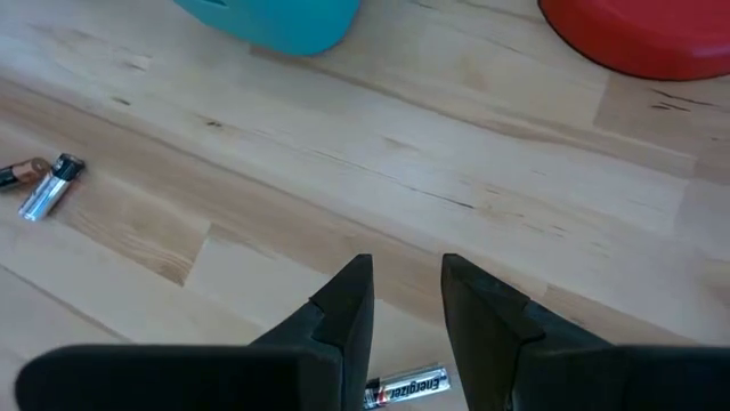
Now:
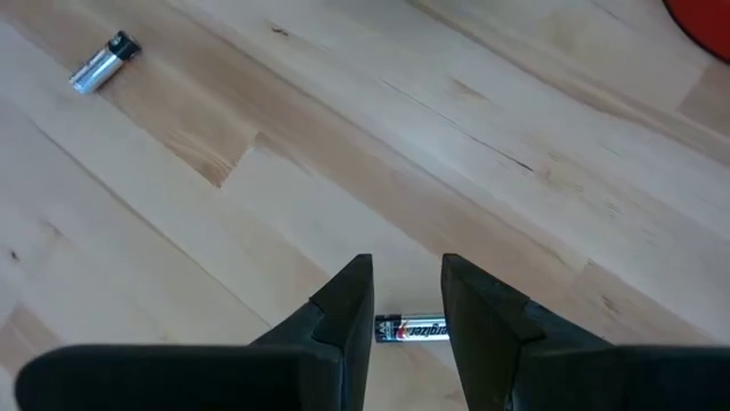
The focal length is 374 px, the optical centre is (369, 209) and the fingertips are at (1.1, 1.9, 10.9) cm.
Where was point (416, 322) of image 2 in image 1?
[394, 384]
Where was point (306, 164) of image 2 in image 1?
[261, 246]
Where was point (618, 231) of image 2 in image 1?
[570, 250]
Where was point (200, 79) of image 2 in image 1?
[146, 184]
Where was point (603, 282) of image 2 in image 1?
[569, 304]
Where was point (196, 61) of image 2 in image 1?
[140, 167]
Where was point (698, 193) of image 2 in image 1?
[632, 198]
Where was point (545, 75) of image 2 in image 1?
[466, 116]
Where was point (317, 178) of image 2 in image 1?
[275, 258]
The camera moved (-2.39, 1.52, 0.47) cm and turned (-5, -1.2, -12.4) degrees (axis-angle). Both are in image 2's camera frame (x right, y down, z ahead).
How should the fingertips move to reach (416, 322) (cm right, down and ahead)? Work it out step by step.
Same point in image 1: (394, 384)
Lens distortion: small
Corrected for the turn = (394, 384) rotated by (5, 1.2, 12.4) degrees = (367, 348)
Shift in x = 367 - 416 = -49 px
Pixels from centre = 367 - 369 = -2 px
Depth = (focal length * move right - pixels from centre * move ahead) / shift = (374 * (-2.39) - (-2) * 0.47) / (-49) = (-893.86 - (-0.94)) / (-49) = -892.92 / (-49) = 18.2 cm
Right of the camera = (x - centre x) * depth / focal length = (416 - 369) * 18.2 / 374 = 2.3 cm
Down from the camera = (y - centre y) * depth / focal length = (322 - 209) * 18.2 / 374 = 5.5 cm
From the fingertips = (right, down, depth) - fingertips = (2.3, 5.5, 18.2) - (1.1, 1.9, 10.9) = (1.2, 3.6, 7.3) cm
Between the fingers? no
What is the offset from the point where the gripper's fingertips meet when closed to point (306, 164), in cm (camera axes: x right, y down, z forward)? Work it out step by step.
Same point in image 1: (261, 246)
Lens distortion: small
Corrected for the turn = (261, 246) rotated by (5, 1.2, 12.4) degrees = (268, 190)
Shift in x = 268 - 306 = -38 px
Pixels from centre = 268 - 369 = -101 px
Depth = (focal length * move right - pixels from centre * move ahead) / shift = (374 * (-2.39) - (-101) * 0.47) / (-38) = (-893.86 - (-47.47)) / (-38) = -846.39 / (-38) = 22.3 cm
Right of the camera = (x - centre x) * depth / focal length = (306 - 369) * 22.3 / 374 = -3.8 cm
Down from the camera = (y - centre y) * depth / focal length = (164 - 209) * 22.3 / 374 = -2.7 cm
From the fingertips = (right, down, depth) - fingertips = (-3.8, -2.7, 22.3) - (1.1, 1.9, 10.9) = (-4.9, -4.6, 11.4) cm
Between the fingers? no
